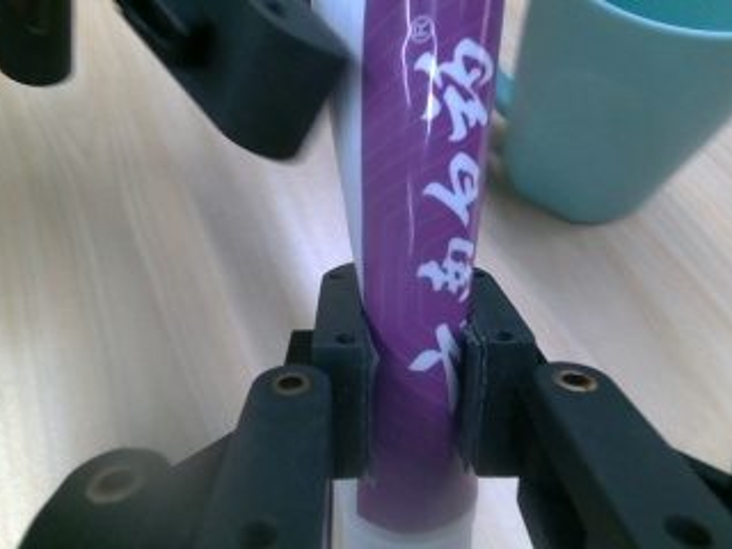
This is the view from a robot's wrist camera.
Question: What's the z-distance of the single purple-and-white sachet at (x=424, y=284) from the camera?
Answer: Approximately 7.9 centimeters

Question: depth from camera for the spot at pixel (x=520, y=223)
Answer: Approximately 22.6 centimeters

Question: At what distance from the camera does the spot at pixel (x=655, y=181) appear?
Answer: Approximately 19.6 centimeters

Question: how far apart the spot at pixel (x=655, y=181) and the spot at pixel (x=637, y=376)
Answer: Approximately 7.6 centimeters

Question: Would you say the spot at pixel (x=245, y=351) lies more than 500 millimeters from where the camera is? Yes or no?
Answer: No

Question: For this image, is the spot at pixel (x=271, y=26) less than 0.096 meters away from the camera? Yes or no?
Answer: Yes

